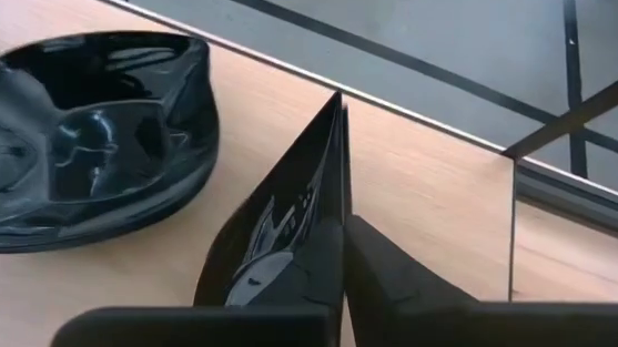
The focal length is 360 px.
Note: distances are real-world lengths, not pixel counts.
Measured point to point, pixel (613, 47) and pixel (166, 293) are 258.2 centimeters apart.
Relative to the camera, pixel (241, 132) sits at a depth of 17.9 centimeters.
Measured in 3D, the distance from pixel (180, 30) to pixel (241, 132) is 7.6 centimeters.
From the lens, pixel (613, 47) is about 193.3 centimeters away.
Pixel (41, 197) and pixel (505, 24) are 212.9 centimeters apart.
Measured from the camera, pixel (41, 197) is 12.3 centimeters away.
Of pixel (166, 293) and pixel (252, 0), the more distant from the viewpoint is pixel (252, 0).
